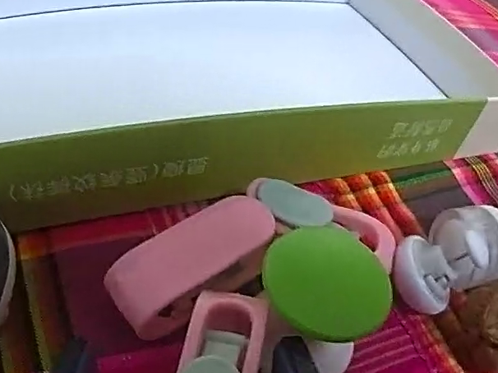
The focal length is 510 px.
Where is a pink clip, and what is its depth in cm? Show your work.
Position in the image: (217, 246)
Endpoints: (121, 311), (270, 212)
Size in the image = √((270 − 121)² + (311 − 212)²) = 179 px
Physical size ≈ 4.7 cm
Distance = focal length × physical size ÷ size in the image = 510 × 4.7 ÷ 179 = 13.4 cm
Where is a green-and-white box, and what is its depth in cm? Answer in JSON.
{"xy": [108, 80], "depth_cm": 20.6}
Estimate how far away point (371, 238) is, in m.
0.143
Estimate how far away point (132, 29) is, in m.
0.235
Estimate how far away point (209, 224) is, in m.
0.132
